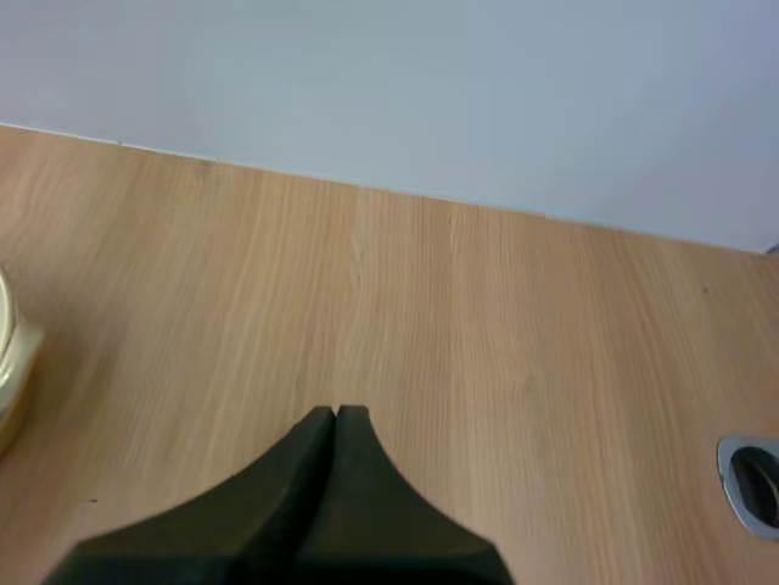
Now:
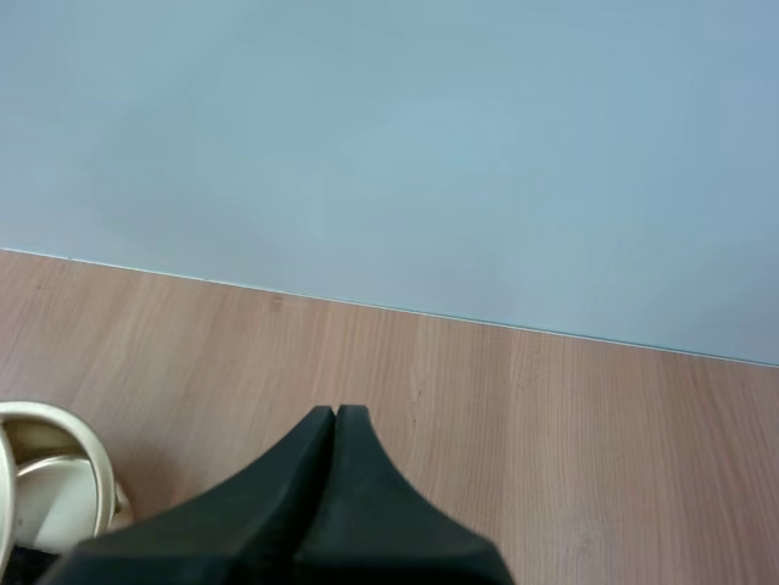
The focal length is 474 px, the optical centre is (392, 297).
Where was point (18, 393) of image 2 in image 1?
out of view
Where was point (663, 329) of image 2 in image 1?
[589, 195]
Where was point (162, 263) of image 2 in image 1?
[65, 120]
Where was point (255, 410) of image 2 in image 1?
[183, 268]
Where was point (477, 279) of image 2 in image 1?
[422, 132]
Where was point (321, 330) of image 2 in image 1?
[256, 197]
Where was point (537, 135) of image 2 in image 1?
out of view
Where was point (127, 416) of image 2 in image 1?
[24, 274]
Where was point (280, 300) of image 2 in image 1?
[208, 168]
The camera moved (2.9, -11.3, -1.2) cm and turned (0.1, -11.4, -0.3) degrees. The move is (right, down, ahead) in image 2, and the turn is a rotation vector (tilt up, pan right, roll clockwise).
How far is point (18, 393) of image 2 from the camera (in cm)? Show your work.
Match in image 1: out of view, so can't triangulate
Estimated depth ≈ 38.7 cm
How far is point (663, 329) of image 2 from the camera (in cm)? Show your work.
Match in image 1: (589, 195)
Lens distortion: small
With the camera's turn undone = (589, 195) rotated by (-0.1, 11.4, 0.3) degrees = (712, 186)
Shift in y = 186 - 329 = -143 px
Pixels from centre = 186 - 297 = -111 px
Depth = (focal length × move down - pixels from centre × move ahead) / shift = (474 × (-11.3) - (-111) × (-1.2)) / (-143) = (-5356.2 - 133.2) / (-143) = -5489.4 / (-143) = 38.4 cm
